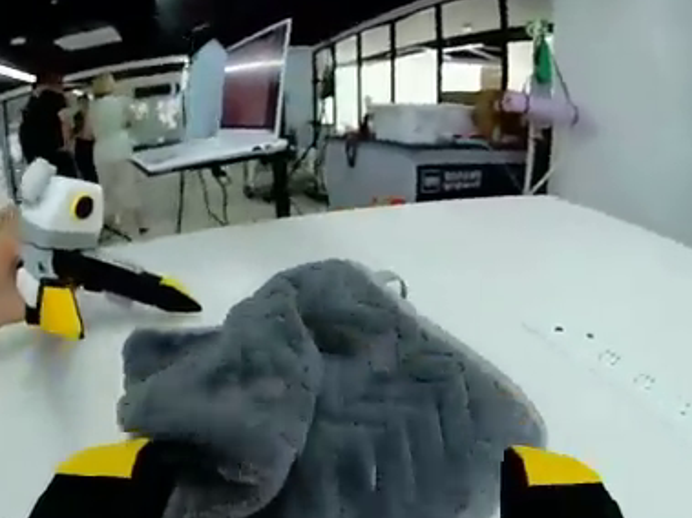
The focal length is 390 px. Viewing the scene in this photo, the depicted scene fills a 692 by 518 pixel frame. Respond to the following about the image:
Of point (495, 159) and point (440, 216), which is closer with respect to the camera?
point (440, 216)

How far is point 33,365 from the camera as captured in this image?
25.9 cm

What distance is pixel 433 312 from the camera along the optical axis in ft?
1.21

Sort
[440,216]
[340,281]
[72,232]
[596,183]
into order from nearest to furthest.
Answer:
[340,281] < [72,232] < [440,216] < [596,183]

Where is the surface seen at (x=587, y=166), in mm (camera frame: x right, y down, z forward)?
(1627, -630, 2187)

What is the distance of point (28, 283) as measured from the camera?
0.716 ft

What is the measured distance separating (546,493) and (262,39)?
2.767ft

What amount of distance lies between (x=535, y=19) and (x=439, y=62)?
1.52 metres

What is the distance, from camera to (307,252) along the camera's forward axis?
526 mm

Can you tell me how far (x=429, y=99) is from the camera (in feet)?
14.52

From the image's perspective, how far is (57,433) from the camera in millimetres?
194

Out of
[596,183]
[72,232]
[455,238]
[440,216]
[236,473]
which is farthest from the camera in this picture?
[596,183]

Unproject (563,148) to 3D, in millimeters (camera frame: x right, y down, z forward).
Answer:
(1508, -771, 2296)

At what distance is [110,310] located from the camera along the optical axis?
0.36 m

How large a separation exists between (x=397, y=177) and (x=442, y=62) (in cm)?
265.2

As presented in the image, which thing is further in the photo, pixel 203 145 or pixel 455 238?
pixel 203 145

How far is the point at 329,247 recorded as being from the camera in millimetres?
544

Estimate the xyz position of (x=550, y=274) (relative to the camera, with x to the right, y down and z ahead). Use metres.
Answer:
(0.269, 0.018, 0.458)

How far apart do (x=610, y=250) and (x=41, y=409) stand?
0.78 meters

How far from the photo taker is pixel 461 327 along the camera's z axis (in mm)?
344

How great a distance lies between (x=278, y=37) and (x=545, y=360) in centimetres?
68.6

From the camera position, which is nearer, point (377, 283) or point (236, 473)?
point (236, 473)

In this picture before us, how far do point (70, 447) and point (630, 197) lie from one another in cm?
274.6
